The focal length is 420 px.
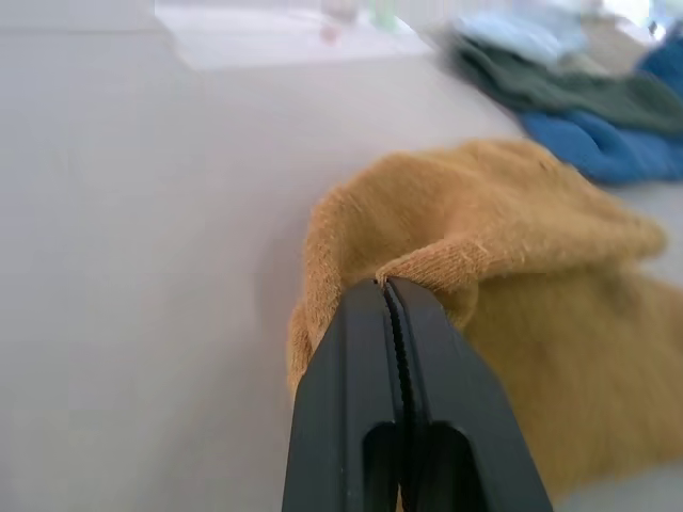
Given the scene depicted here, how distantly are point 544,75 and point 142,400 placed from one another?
1.007 ft

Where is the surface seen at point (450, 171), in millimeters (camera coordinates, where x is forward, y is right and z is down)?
(148, 38, -30)

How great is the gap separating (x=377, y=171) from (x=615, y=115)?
21.6cm

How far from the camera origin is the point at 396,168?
0.14 meters

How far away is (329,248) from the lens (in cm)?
11.4

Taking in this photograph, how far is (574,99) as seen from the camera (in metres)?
0.26

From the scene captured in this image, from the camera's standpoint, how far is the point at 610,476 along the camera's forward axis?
0.12 m

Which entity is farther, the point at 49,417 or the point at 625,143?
the point at 625,143

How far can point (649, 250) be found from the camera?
157 millimetres

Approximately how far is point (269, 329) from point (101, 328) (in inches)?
1.56

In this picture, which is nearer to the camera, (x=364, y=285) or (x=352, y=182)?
(x=364, y=285)

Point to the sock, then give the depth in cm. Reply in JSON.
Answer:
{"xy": [512, 245], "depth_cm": 11.2}

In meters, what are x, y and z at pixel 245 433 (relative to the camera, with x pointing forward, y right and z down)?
(0.093, -0.021, 0.039)

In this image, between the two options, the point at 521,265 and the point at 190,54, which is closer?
the point at 521,265

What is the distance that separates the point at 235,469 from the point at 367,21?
278 millimetres

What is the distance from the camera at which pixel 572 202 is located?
0.17 meters

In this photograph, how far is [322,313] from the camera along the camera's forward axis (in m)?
0.10

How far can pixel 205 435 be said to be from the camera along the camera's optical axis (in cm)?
9.1
